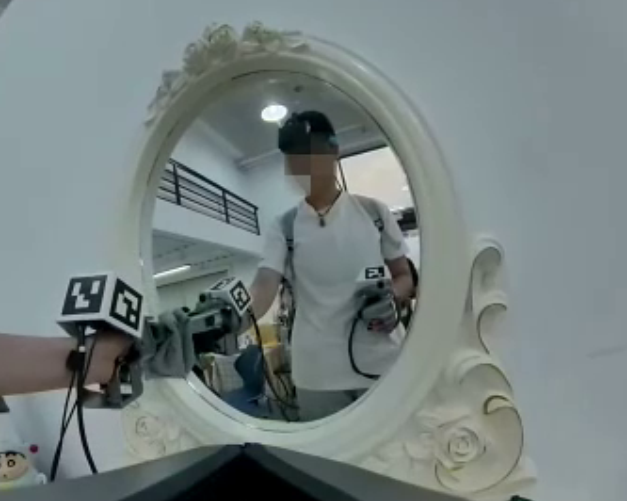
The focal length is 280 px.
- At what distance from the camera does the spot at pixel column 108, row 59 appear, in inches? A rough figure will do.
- I'd estimate 20 in.
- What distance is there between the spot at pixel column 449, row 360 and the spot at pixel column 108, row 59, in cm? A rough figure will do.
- Roughly 87 cm.
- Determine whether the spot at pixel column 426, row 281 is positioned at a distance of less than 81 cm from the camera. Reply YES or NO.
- YES
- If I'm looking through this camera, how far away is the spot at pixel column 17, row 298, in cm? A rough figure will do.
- 53 cm or so.
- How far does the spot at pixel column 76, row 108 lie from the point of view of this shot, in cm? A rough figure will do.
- 52 cm, roughly.
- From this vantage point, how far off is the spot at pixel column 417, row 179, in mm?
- Around 347 mm.
